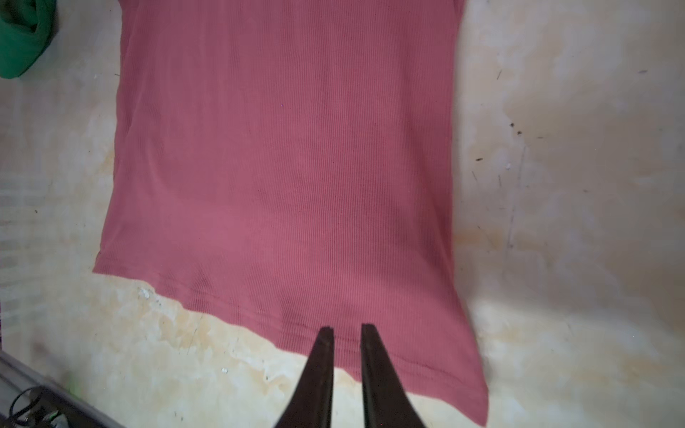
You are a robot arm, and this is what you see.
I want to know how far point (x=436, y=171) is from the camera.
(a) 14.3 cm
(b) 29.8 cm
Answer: (a) 14.3 cm
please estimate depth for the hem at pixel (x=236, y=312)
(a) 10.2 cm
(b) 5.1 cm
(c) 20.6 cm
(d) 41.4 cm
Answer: (c) 20.6 cm
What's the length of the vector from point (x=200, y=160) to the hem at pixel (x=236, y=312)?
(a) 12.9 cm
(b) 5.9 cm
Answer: (a) 12.9 cm
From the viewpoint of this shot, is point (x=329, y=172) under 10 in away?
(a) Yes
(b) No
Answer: (a) Yes
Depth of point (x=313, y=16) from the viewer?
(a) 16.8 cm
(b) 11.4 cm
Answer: (a) 16.8 cm
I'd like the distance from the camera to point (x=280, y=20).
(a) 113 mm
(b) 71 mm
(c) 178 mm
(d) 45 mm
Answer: (c) 178 mm
